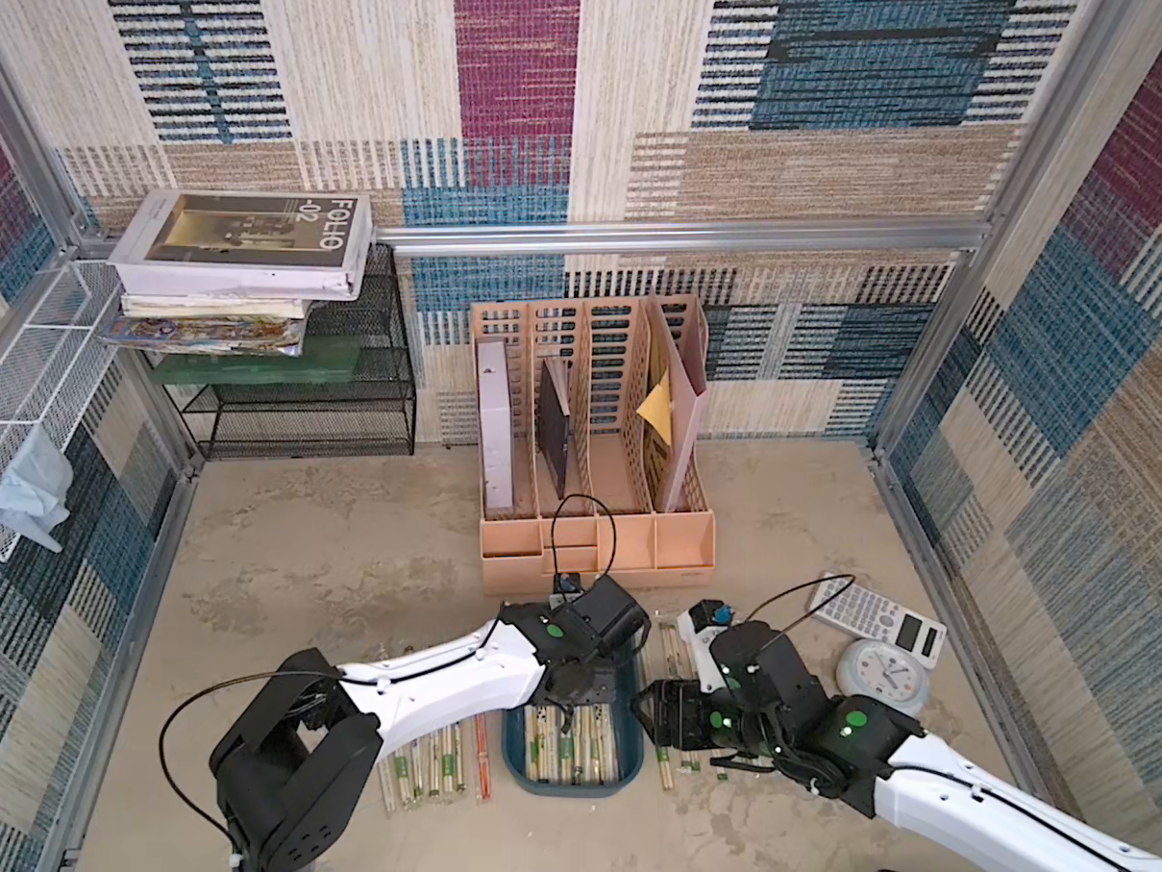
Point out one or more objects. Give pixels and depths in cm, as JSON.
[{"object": "large white book", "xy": [260, 244], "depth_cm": 85.0}, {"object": "pink desktop file organizer", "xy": [587, 464], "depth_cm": 119.1}, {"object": "yellow paper in organizer", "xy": [655, 409], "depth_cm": 91.3}, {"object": "green folder on shelf", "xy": [312, 366], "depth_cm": 96.4}, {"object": "black notebook in organizer", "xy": [555, 438], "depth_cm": 108.5}, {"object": "stack of colourful magazines", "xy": [205, 325], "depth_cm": 83.9}]
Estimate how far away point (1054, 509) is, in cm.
89.4
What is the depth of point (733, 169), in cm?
91.6
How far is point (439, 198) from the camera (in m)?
0.936
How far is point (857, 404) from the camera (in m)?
1.226
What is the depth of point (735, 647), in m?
0.636
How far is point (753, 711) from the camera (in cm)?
63.4
